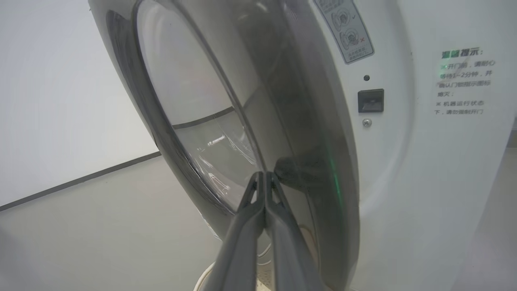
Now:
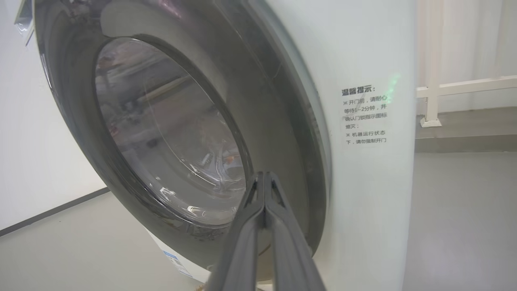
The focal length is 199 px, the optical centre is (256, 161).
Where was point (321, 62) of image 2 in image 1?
[423, 19]
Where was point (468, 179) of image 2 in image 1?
out of view
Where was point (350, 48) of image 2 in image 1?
[461, 4]
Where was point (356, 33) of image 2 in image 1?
out of view
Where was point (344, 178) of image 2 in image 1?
[421, 152]
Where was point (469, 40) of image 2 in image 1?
out of view
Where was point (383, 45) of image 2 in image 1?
out of view
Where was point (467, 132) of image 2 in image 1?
out of view
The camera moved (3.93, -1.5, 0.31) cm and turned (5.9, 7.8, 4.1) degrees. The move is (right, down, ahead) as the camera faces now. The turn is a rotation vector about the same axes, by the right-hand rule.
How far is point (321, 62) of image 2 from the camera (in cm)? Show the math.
Match in image 1: (423, 19)
Lens distortion: too large to triangulate
Estimated depth ~ 14.8 cm
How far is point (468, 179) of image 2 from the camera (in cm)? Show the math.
Match in image 1: out of view, so can't triangulate
Estimated depth ~ 65.9 cm
